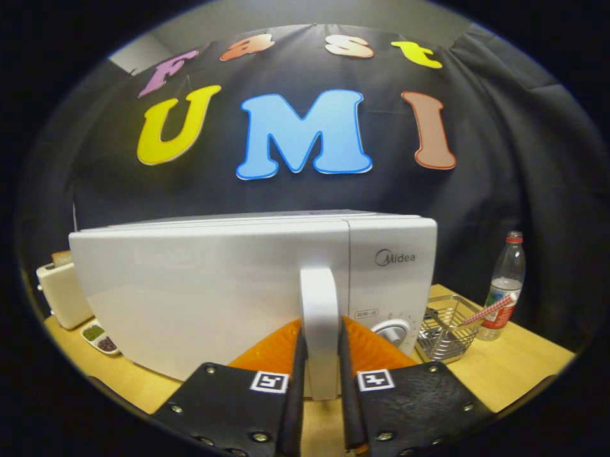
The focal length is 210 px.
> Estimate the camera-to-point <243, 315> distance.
Roughly 123 mm from the viewpoint.
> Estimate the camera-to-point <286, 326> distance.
Roughly 119 mm from the viewpoint.
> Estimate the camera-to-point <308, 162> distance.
Roughly 458 mm from the viewpoint.
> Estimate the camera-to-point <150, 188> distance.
Roughly 476 mm from the viewpoint.
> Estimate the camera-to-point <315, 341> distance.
Roughly 104 mm from the viewpoint.
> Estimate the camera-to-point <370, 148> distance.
Roughly 447 mm from the viewpoint.
